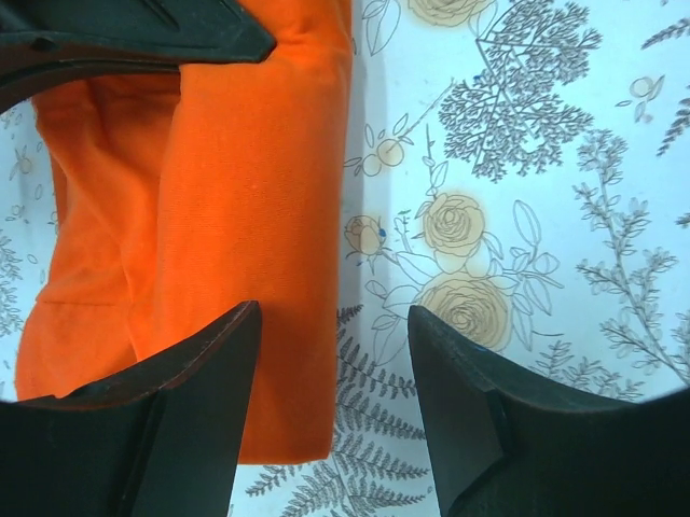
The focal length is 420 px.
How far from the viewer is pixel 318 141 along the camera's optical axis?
16.4 centimetres

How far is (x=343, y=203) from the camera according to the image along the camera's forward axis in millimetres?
197

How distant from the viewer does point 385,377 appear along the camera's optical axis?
0.195 meters

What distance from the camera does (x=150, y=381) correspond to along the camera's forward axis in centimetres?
7.9

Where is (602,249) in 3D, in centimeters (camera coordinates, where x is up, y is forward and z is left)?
(0.5, 17.2, -10.9)

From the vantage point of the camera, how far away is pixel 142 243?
0.199 metres

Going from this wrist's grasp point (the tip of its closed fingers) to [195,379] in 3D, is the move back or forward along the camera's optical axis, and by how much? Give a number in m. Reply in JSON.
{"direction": "back", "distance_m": 0.065}

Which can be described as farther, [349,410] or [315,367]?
[349,410]

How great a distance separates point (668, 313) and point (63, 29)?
252 mm

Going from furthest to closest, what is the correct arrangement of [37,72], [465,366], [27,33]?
[37,72] → [27,33] → [465,366]

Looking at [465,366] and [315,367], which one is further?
[315,367]

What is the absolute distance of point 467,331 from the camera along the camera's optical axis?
186 millimetres

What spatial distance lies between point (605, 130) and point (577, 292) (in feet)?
0.219

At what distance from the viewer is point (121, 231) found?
20.3 cm

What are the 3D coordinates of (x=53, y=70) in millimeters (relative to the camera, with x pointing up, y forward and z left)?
(77, 167, 113)

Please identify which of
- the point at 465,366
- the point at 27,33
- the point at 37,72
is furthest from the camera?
the point at 37,72

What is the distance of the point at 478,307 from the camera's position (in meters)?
0.184

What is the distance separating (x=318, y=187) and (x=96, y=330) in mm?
136

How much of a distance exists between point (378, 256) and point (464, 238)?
3.8 centimetres

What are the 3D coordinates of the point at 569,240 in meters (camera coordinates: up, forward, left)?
(0.009, 0.174, -0.097)

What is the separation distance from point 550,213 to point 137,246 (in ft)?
0.609

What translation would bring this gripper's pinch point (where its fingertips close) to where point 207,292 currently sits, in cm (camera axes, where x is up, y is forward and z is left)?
(0.7, 0.9, 4.7)

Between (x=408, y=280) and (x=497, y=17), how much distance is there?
0.119m

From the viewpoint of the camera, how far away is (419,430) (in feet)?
0.631

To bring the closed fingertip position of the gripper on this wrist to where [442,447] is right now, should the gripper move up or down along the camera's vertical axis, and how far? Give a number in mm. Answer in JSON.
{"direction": "down", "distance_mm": 27}

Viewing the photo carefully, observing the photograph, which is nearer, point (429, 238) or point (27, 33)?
point (27, 33)

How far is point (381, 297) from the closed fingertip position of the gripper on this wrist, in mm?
50
